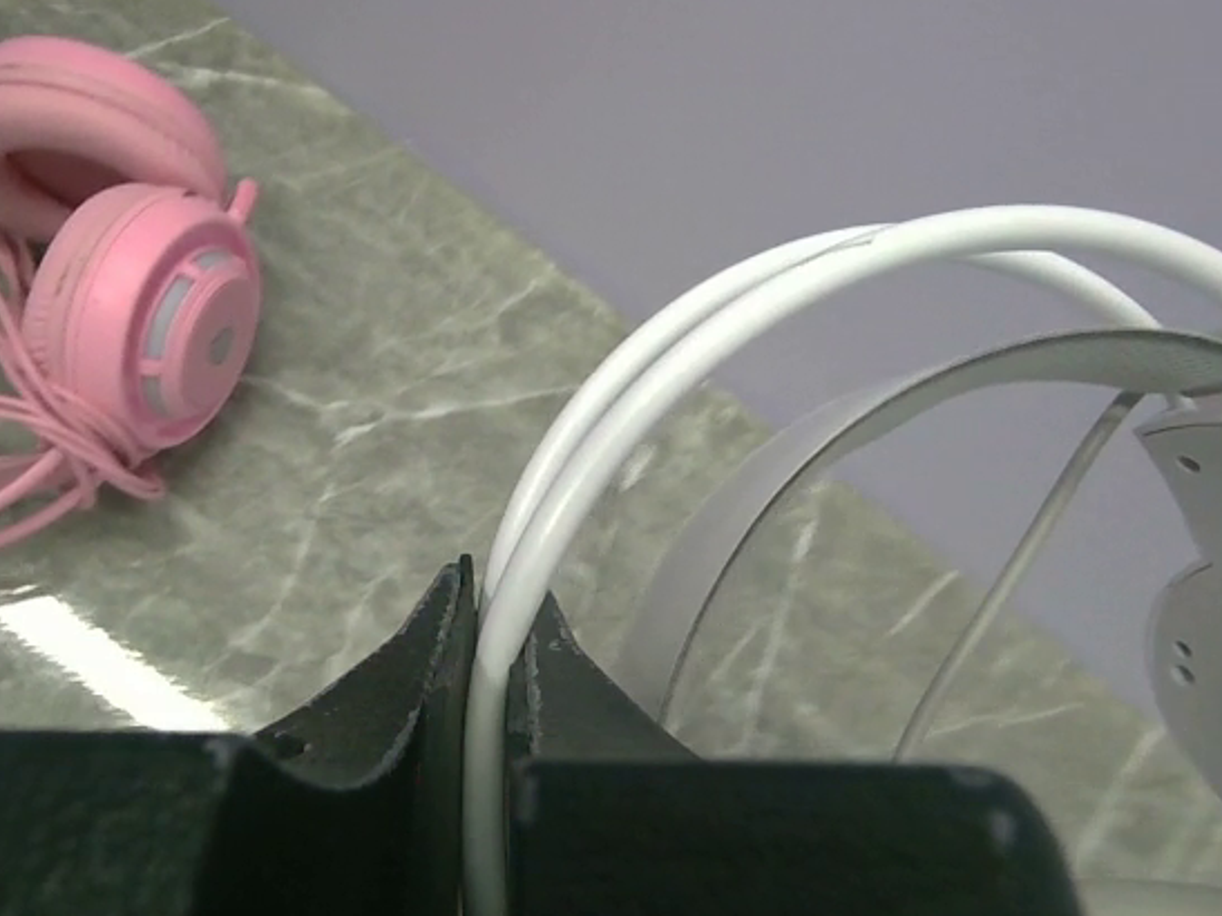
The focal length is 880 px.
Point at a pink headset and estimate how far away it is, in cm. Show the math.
Pixel: (61, 144)
Edges: (43, 39), (43, 526)
Apparent span = 526 - 39 = 487 px
Actual span ≈ 17.9 cm
Distance = focal length · actual span / apparent span = 880 · 17.9 / 487 = 32.3 cm
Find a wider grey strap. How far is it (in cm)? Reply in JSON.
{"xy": [1129, 358], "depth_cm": 14.8}
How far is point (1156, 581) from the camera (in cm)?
43.2
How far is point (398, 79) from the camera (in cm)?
45.7
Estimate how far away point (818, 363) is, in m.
0.448
